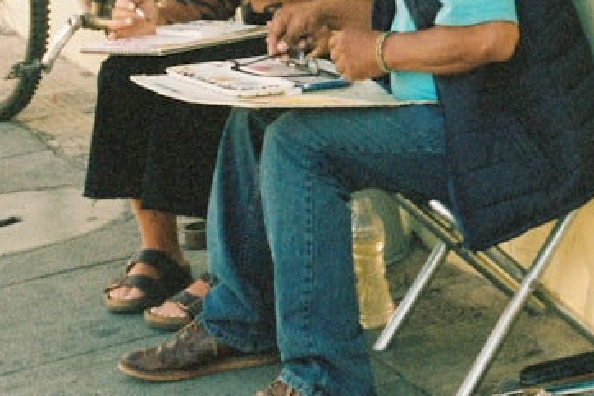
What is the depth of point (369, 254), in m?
5.117
